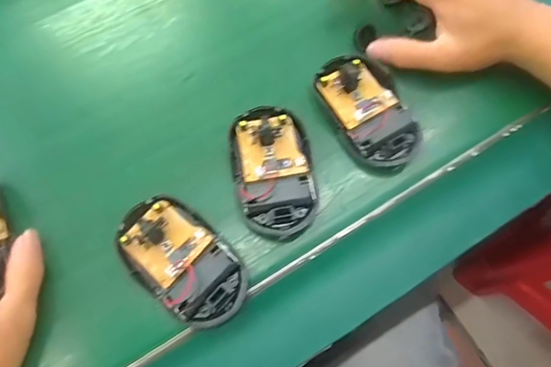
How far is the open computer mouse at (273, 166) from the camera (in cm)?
31.2
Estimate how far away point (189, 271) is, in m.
0.28
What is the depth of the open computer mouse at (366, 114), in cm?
33.1
